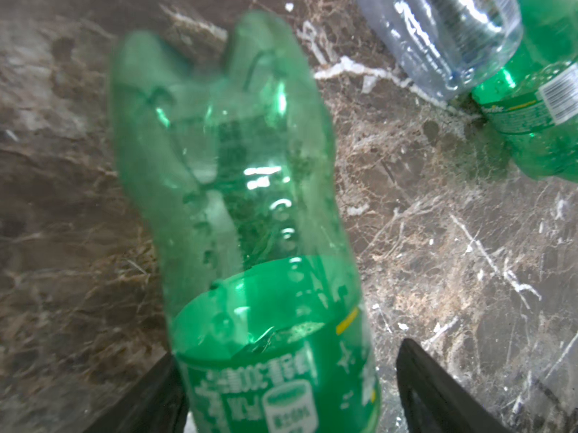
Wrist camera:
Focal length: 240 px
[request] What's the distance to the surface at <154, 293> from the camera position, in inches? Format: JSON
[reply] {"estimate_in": 3.8}
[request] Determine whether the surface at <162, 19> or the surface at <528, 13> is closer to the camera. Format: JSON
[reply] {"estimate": "surface at <162, 19>"}
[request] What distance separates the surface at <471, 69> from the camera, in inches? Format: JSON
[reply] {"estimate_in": 4.5}
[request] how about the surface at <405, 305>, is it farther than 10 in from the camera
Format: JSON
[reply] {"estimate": false}
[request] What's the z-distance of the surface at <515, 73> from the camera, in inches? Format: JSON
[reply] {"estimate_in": 5.6}
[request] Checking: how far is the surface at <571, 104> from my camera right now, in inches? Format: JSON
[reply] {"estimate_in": 5.5}
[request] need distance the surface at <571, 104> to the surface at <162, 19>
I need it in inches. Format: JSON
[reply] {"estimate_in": 8.7}
